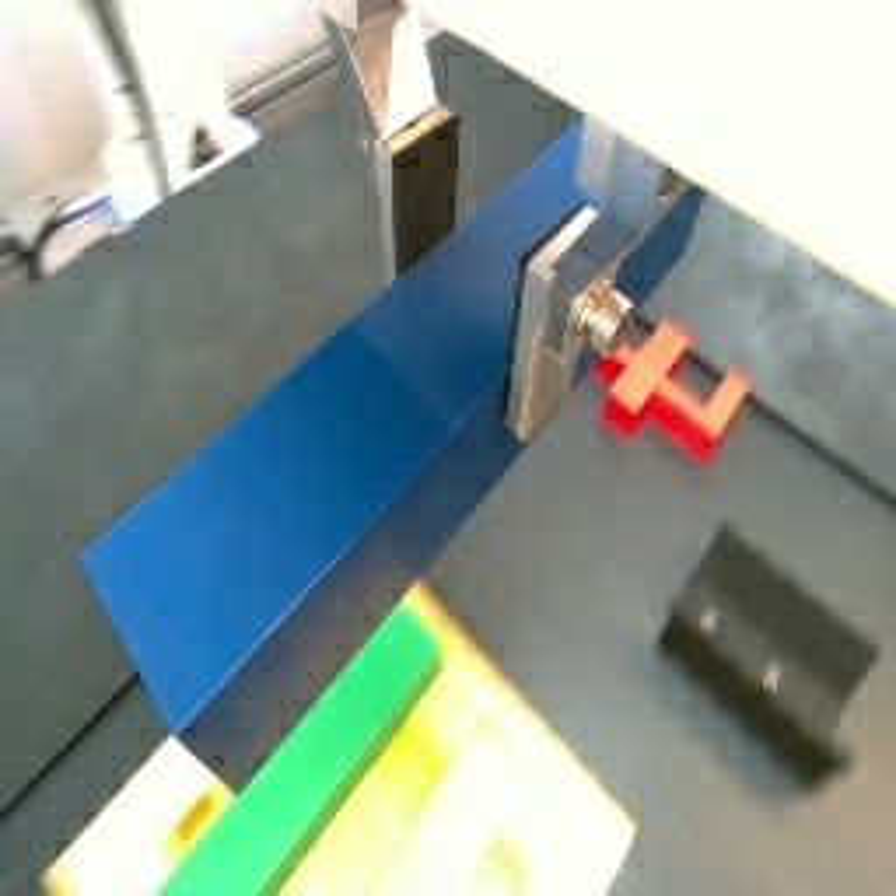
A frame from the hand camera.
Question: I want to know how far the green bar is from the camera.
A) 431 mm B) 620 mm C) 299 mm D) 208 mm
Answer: C)

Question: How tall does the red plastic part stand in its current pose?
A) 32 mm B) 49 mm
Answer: A)

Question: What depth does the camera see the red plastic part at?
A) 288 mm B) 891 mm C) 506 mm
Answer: C)

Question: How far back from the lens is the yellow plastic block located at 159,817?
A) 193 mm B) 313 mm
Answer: B)

